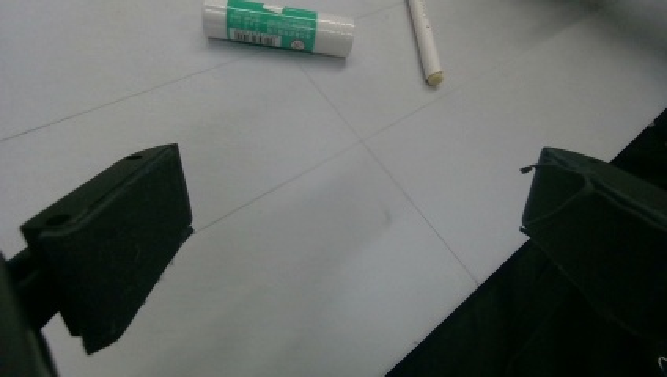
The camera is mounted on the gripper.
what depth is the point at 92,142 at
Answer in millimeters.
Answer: 175
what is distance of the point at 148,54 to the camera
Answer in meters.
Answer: 0.21
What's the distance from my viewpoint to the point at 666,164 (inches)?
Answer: 10
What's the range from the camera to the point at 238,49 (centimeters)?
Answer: 22
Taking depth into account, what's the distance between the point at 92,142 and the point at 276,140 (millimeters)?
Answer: 95
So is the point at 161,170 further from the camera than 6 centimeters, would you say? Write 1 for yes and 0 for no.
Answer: 1
